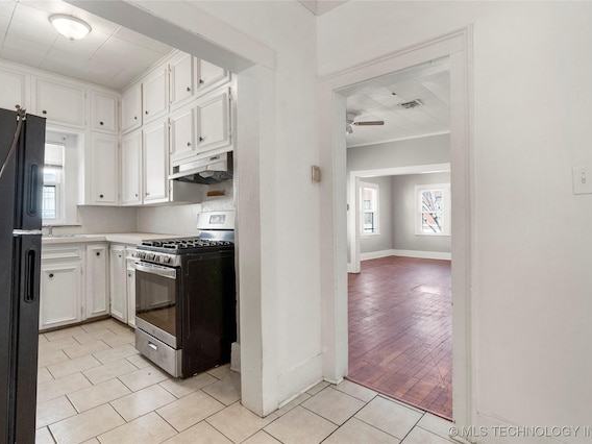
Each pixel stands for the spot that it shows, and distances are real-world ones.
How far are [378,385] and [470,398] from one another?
67 centimetres

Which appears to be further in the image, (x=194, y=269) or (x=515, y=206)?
(x=194, y=269)

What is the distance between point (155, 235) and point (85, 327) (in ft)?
3.97

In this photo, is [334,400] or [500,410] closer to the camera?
[500,410]

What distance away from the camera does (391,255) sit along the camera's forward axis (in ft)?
31.0

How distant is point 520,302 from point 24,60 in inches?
187

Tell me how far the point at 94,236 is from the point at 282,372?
2.90 meters

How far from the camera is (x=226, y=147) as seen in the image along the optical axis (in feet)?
8.46

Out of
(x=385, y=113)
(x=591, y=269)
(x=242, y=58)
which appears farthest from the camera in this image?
(x=385, y=113)

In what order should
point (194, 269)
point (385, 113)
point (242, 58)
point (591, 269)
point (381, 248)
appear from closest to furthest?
1. point (591, 269)
2. point (242, 58)
3. point (194, 269)
4. point (385, 113)
5. point (381, 248)

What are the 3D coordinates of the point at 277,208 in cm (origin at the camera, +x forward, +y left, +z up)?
(196, 11, 8)

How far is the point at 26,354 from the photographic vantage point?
1.18m

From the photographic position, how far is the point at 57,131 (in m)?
3.64

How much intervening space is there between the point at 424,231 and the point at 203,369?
7.94 metres

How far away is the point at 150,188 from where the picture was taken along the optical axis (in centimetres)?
352

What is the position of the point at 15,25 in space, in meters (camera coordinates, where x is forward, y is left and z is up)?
(2.73, 2.39, 1.67)

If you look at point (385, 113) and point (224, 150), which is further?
point (385, 113)

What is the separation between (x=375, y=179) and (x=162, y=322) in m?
7.62

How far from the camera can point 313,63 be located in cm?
224

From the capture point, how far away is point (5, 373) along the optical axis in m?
1.12

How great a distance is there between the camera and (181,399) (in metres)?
2.02

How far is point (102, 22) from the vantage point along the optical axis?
2.62 meters

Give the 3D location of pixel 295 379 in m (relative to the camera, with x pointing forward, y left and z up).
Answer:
(2.05, 0.00, -1.04)
